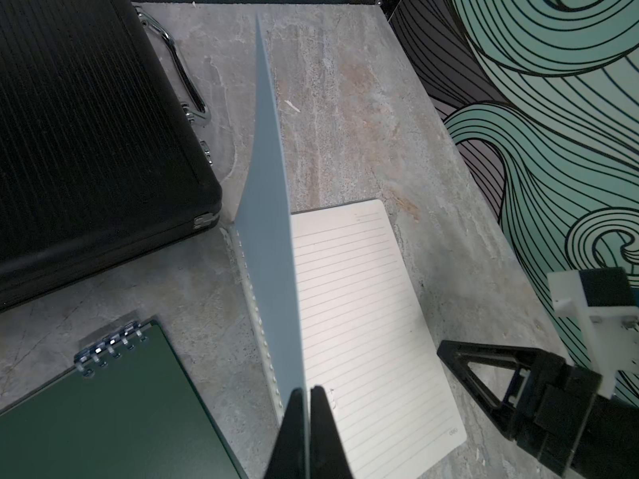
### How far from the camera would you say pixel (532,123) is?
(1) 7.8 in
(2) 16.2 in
2

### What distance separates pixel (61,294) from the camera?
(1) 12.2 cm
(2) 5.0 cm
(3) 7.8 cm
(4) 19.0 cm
4

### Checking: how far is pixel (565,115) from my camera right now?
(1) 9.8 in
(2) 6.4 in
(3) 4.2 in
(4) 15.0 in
4

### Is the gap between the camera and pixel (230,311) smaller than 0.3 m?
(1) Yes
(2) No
1

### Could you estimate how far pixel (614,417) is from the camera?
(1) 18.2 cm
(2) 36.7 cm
1

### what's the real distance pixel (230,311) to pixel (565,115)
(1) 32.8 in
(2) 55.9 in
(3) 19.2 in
3

